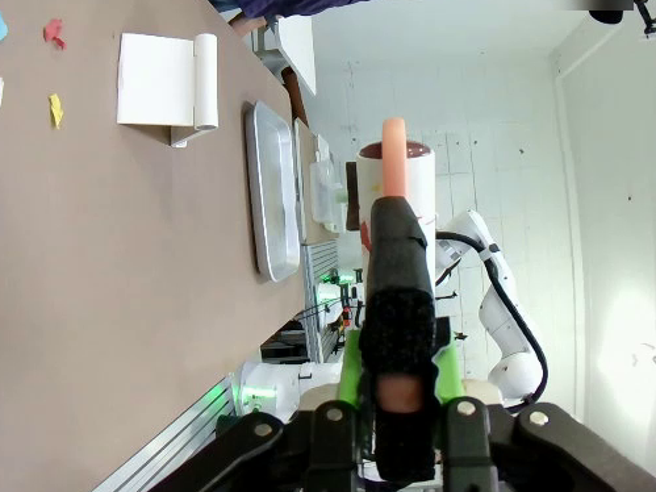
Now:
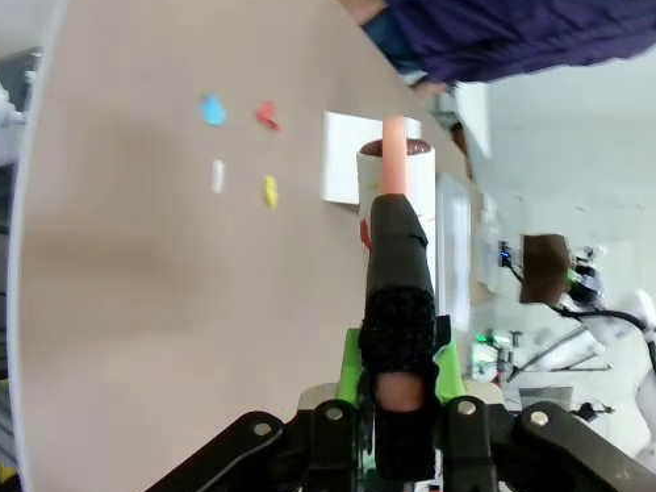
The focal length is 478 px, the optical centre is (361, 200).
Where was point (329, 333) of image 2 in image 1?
[136, 264]
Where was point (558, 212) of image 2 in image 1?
hidden
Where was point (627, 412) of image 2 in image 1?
[479, 336]
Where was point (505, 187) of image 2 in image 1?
[339, 128]
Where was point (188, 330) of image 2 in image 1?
out of view
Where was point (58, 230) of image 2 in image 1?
out of view
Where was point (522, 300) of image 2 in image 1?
[351, 228]
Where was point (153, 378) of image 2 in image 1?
out of view
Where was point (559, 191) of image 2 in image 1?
hidden
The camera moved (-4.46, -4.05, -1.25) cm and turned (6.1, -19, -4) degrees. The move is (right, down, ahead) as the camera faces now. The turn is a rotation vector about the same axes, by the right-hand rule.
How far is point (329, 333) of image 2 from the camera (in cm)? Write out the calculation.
Match in image 1: (136, 264)
Lens distortion: too large to triangulate
Estimated depth ≈ 51.7 cm
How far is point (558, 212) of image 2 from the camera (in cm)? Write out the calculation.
Match in image 1: hidden, so can't triangulate
Estimated depth ≈ 371.3 cm
